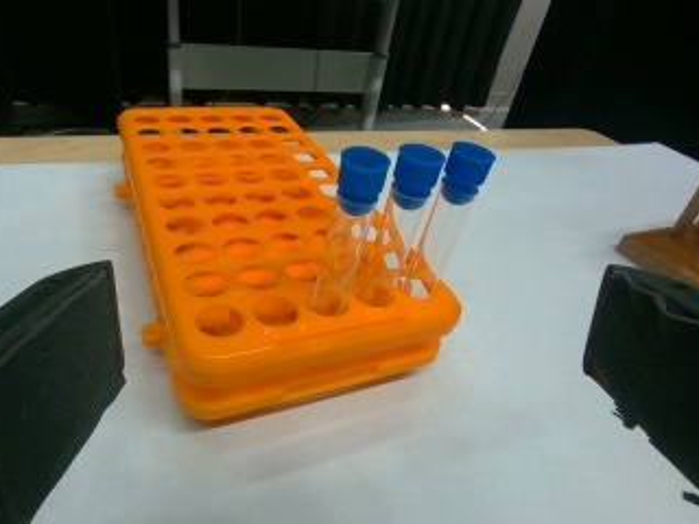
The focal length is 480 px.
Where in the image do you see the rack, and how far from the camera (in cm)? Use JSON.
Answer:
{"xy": [250, 249], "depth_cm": 22.1}

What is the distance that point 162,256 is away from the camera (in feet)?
0.661

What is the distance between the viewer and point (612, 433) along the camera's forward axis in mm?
235

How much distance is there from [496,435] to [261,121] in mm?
259

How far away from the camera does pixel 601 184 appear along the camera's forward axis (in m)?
0.489

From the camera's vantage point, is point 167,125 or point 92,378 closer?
point 92,378

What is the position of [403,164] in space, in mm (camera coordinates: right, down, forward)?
(18, -33, 166)

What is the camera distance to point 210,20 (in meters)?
1.741

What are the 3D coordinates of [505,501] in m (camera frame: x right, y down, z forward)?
(0.062, 0.096, 0.195)

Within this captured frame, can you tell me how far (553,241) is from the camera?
1.243 ft

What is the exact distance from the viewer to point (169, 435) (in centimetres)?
18.7

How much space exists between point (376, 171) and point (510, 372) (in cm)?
15.3

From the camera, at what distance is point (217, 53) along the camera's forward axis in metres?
1.569

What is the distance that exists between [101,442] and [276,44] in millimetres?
2021

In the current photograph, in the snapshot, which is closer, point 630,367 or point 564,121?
point 630,367

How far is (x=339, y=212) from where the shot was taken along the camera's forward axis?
168 mm

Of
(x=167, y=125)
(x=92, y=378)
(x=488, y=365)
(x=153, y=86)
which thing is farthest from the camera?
(x=153, y=86)

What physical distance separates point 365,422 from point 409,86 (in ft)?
7.953
